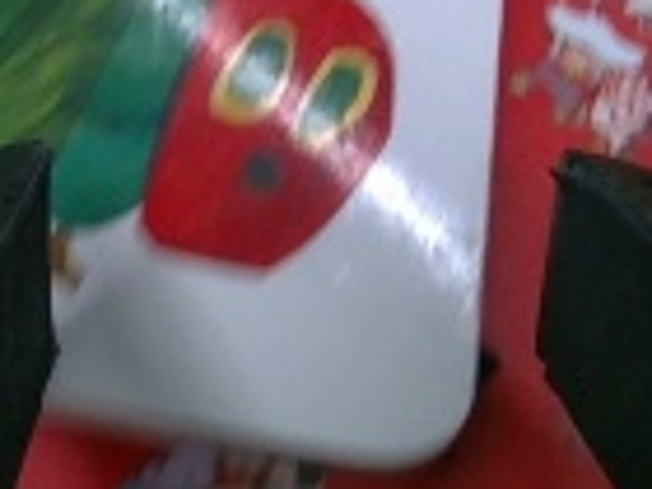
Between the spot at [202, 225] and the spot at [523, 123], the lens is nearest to the spot at [202, 225].
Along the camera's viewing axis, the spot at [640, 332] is 0.082 m out.
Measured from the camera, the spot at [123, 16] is 0.115 m away.
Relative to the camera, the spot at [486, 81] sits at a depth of 0.112 m.
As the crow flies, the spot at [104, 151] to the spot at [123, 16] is 0.020 m.
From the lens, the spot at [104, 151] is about 0.105 m away.
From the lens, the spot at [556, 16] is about 0.142 m away.
